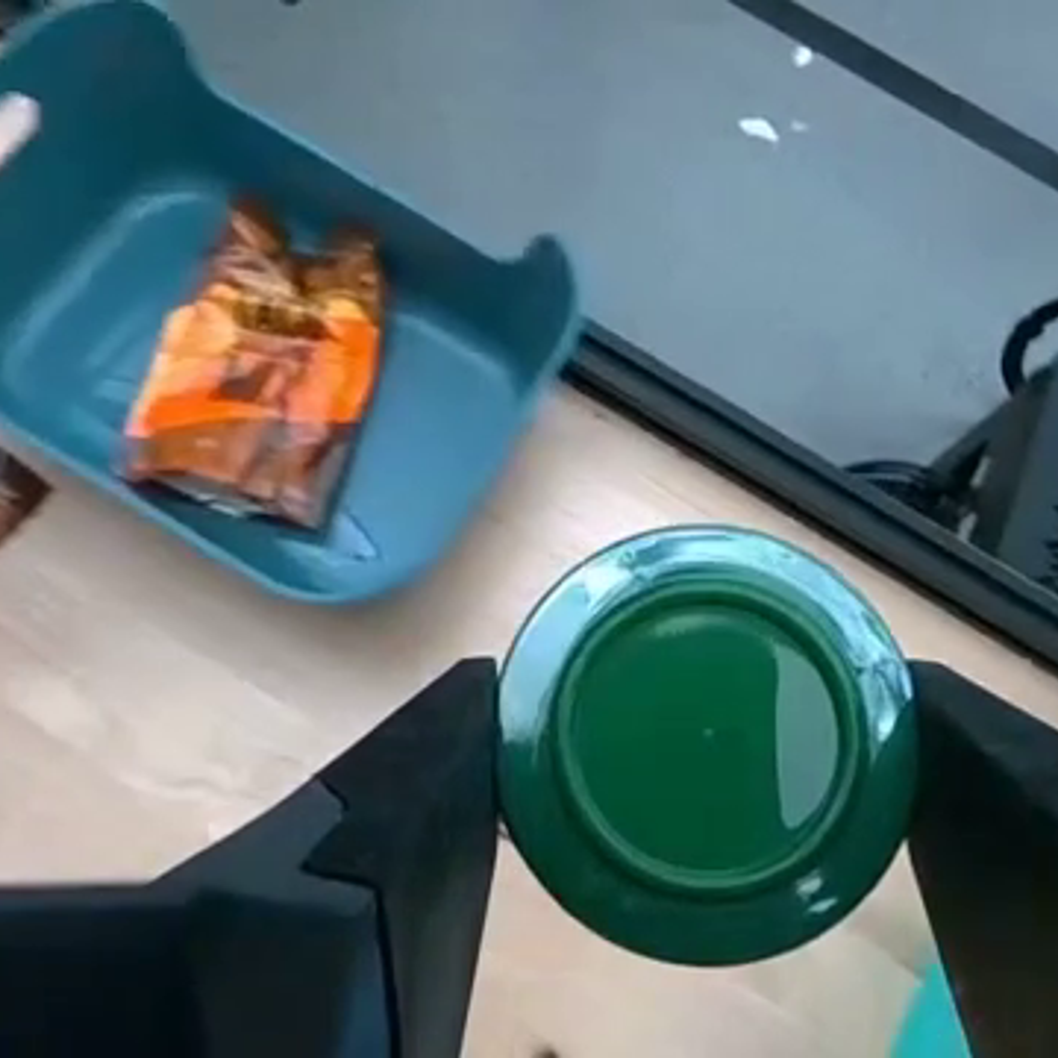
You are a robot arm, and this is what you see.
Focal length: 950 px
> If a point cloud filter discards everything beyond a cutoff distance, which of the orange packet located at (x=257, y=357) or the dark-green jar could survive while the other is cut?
The dark-green jar.
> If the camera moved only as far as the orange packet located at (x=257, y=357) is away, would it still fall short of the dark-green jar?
No.
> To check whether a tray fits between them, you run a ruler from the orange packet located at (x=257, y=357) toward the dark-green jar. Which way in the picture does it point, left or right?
Right.
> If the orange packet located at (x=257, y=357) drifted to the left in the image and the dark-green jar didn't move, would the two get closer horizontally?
No.
